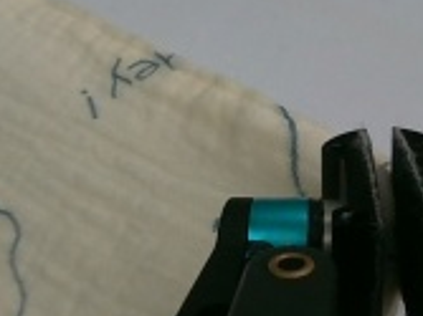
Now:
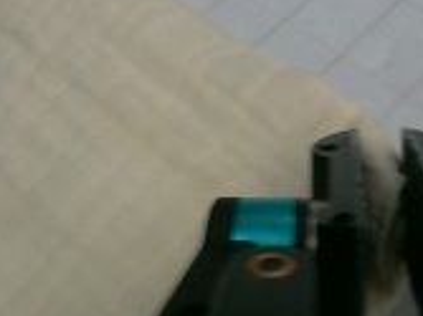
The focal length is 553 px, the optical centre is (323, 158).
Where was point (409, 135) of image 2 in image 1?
on the gripper
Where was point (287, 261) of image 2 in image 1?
on the gripper
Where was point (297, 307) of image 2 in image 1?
on the gripper
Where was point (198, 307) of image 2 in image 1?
on the gripper
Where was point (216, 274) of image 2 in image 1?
on the gripper
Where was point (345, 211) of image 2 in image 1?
on the gripper
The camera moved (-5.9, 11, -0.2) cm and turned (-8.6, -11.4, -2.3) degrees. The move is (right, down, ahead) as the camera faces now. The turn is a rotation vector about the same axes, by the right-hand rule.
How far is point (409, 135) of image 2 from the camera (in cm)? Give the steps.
Match in image 1: it moves with the camera, so can't triangulate
Depth: about 9.7 cm
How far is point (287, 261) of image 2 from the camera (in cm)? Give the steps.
Match in image 1: it moves with the camera, so can't triangulate
Depth: about 6.8 cm
